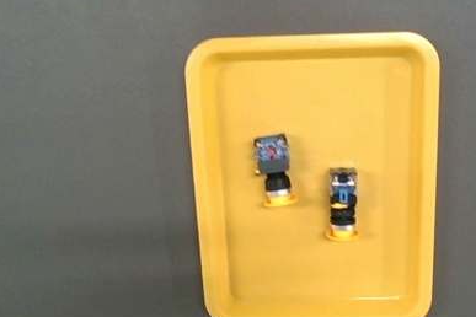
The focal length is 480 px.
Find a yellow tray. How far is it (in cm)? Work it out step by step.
Location: (352, 97)
Edge pixels: (194, 182), (434, 180)
Span in pixels = √((434 - 194)² + (182 - 180)²) = 240 px
Physical span ≈ 26.4 cm
Depth = focal length · physical span / span in pixels = 480 · 26.4 / 240 = 52.8 cm
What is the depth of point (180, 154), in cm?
55.4
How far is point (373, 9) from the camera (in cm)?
50.7
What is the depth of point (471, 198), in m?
0.549
